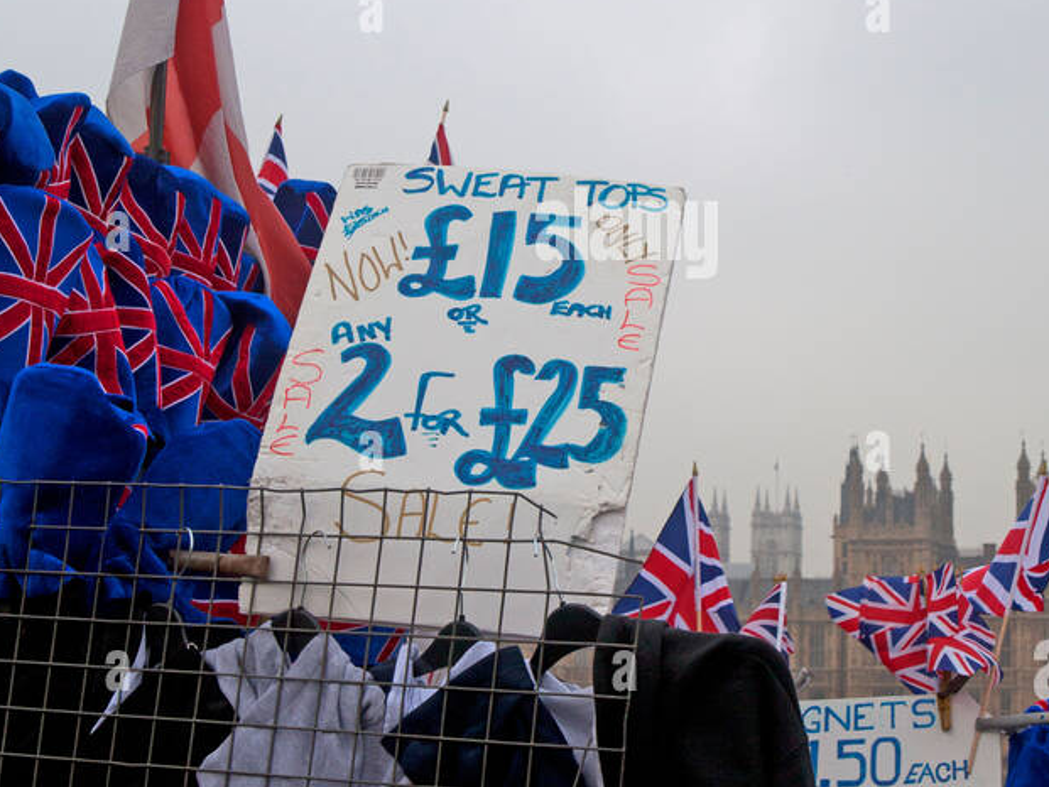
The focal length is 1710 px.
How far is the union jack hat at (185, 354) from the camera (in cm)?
350.0
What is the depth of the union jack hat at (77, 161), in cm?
346.9
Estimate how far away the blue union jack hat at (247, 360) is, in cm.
390.2
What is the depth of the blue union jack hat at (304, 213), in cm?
546.1
